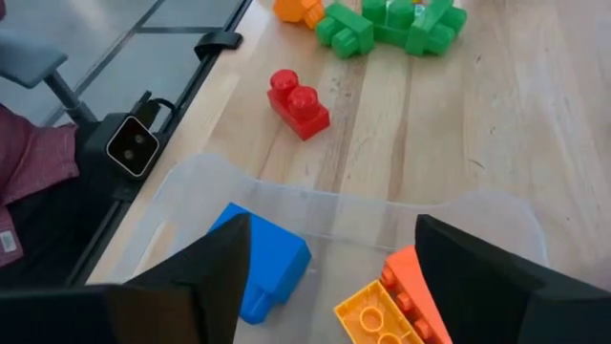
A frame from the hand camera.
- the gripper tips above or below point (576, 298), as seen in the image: Above.
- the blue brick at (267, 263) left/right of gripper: Left.
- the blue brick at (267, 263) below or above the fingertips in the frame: Below.
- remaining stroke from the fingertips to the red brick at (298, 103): 17.2 cm.
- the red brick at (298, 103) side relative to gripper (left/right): Left.
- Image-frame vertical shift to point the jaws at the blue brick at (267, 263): Down.
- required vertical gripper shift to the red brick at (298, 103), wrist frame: 1.9 cm up.
